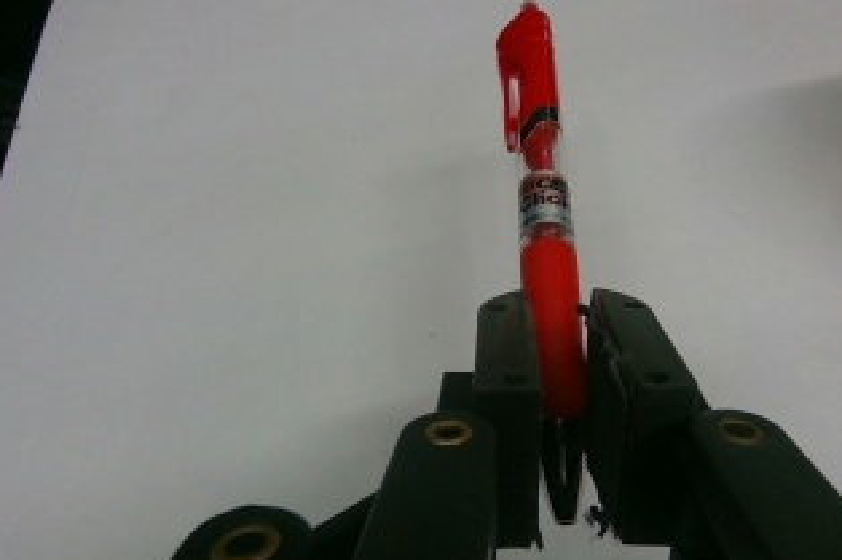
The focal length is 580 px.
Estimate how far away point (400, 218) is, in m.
0.21
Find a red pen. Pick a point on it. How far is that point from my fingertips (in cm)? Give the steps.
Where the fingertips would meet: pixel (557, 355), depth ≈ 11.2 cm
Red pen: pixel (526, 49), depth ≈ 15.3 cm
Ahead = object depth - fingertip depth = 15.3 - 11.2 = 4.1 cm
Right of the fingertips ≈ -0.4 cm
Down from the fingertips ≈ -7.8 cm
Straight-line distance = √(ahead² + right² + down²) = √(4.1² + (-0.4)² + (-7.8)²) = 8.8 cm
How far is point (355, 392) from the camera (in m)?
0.17
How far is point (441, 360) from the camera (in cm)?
17.8
